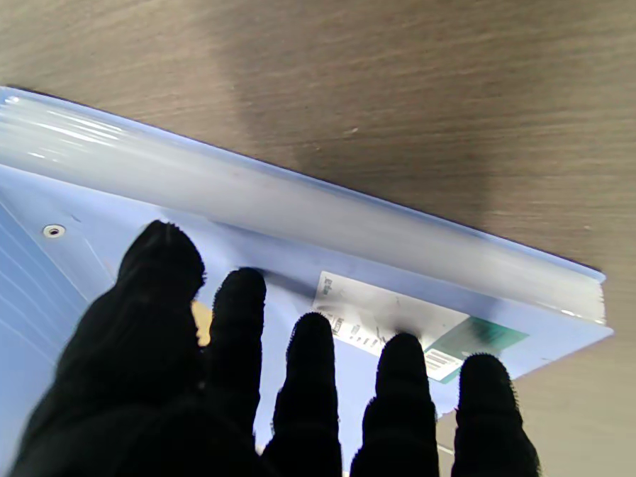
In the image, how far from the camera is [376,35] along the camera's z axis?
9.8 centimetres

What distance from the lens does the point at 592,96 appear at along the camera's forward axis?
3.66 inches

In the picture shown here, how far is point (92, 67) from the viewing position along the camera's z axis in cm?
13.7

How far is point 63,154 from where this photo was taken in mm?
146

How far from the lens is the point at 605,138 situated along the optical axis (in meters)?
0.10

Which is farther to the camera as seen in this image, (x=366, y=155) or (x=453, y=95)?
(x=366, y=155)

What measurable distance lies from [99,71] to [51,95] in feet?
0.11

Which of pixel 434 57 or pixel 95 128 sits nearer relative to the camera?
pixel 434 57

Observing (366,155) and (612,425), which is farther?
(612,425)

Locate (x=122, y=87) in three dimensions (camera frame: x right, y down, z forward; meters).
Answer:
(-0.071, -0.055, 0.139)

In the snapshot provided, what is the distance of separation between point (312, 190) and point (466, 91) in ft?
0.19

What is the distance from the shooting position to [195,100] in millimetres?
133

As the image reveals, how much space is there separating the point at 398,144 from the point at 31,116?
0.14 meters

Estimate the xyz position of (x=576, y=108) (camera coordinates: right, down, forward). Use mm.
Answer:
(63, -31, 96)

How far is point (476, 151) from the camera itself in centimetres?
11.4

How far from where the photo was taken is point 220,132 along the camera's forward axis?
140mm
